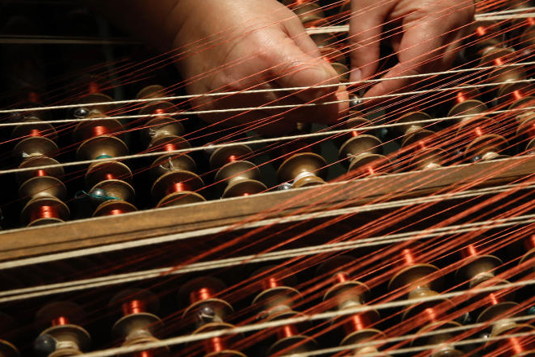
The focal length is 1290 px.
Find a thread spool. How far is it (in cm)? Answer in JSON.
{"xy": [415, 283], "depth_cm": 97.7}
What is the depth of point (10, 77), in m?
1.051
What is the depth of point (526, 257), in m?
1.014
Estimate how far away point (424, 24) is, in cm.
107.9
